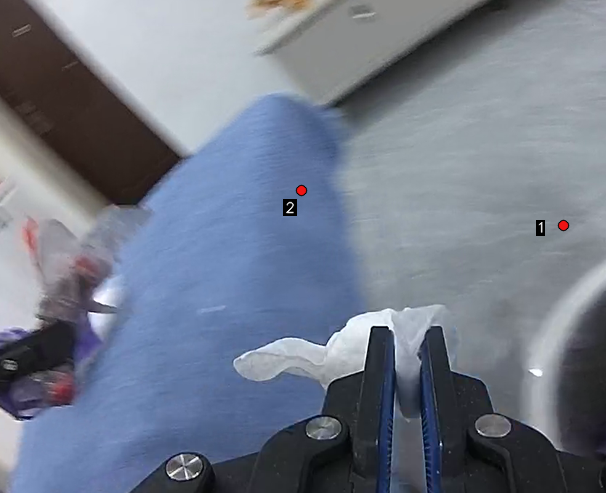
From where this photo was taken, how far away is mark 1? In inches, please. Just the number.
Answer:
26.2
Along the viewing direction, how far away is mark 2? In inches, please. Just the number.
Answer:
15.8
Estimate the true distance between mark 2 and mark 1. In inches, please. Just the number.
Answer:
20.2
